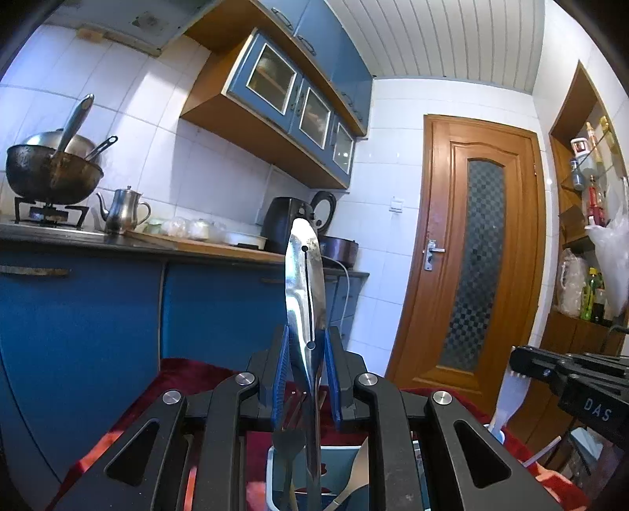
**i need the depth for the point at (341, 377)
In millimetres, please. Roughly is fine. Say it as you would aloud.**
Eighty-one millimetres

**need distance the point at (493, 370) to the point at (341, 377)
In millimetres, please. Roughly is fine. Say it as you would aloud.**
One thousand five hundred fifty millimetres

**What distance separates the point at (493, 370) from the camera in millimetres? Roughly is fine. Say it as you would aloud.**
One thousand thirty-six millimetres

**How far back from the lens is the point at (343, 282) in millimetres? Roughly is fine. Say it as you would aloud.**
One thousand two hundred nine millimetres

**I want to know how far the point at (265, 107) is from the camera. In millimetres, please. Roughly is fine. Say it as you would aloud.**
Seven hundred seventy-eight millimetres

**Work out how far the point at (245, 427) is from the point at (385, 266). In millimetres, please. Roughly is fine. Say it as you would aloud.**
One thousand four hundred fifty-three millimetres

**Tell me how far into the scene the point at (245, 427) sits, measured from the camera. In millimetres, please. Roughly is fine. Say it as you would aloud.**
Sixty-seven millimetres

